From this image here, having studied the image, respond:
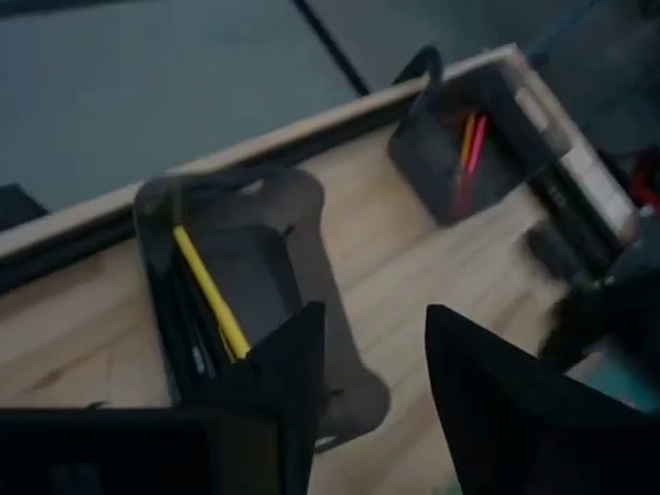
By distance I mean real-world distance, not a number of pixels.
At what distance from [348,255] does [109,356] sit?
220mm

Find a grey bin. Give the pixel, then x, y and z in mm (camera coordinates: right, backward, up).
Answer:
(475,138), at (187, -570, 141)

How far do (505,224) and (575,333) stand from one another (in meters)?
0.326

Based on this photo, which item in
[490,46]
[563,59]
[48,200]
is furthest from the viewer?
[563,59]

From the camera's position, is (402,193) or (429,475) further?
(402,193)

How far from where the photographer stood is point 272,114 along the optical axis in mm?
1529

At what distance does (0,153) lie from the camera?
44.23 inches

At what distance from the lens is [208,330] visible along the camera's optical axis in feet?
1.094

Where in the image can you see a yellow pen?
(212, 294)

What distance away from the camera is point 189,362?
1.070 ft

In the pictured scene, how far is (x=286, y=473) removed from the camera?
2.46 inches

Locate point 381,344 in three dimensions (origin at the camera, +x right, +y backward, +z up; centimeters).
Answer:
(4.8, -41.0, -9.0)

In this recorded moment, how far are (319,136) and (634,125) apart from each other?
256.1cm

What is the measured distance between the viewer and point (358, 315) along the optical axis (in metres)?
0.412

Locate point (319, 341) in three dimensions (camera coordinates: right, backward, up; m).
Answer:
(-0.002, -0.088, -0.019)

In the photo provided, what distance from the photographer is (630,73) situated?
2844mm

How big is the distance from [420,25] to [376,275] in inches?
80.65

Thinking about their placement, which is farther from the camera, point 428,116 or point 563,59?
point 563,59

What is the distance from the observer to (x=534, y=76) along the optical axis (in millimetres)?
687
